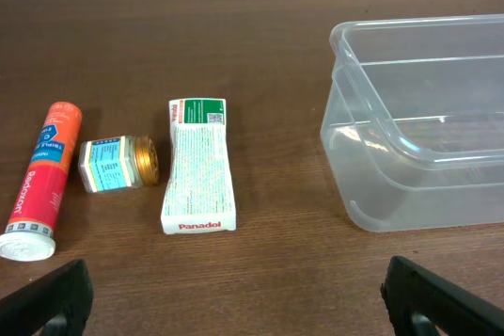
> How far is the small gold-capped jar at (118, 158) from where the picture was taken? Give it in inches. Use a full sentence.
The camera is separated from the small gold-capped jar at (118, 158) by 8.7 in.
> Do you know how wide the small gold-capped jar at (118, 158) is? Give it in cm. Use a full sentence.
To grasp the small gold-capped jar at (118, 158), the gripper must open about 3.8 cm.
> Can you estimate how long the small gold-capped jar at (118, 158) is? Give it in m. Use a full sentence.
Along its longest axis, the small gold-capped jar at (118, 158) measures 0.054 m.
